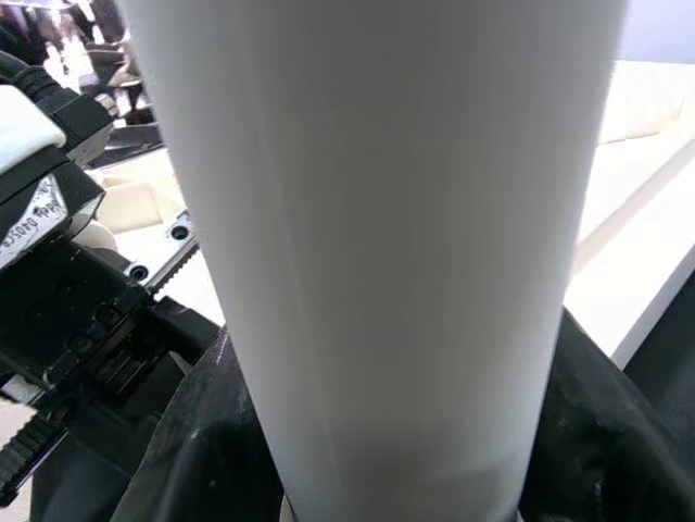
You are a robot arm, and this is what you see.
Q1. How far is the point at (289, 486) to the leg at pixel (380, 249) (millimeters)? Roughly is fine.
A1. 39

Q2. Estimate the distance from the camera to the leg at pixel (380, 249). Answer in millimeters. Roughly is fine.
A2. 45

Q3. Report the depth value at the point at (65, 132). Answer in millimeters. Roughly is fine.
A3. 110

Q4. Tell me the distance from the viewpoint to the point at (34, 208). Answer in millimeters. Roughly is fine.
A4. 101

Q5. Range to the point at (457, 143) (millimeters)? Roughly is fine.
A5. 39

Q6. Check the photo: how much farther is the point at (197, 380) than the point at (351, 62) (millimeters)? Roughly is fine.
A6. 30

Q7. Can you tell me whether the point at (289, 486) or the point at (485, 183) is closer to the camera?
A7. point at (485, 183)

